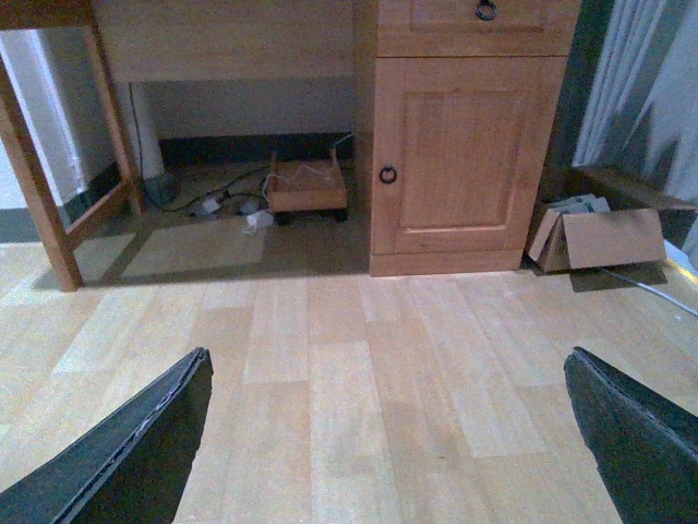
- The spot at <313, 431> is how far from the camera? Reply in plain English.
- 73.4 cm, roughly.
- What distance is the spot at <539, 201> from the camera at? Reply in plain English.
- 116.0 cm or so.
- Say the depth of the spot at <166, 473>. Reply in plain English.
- Maybe 8.1 cm.
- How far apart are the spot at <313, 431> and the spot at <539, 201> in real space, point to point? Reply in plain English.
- My estimate is 84.4 cm.
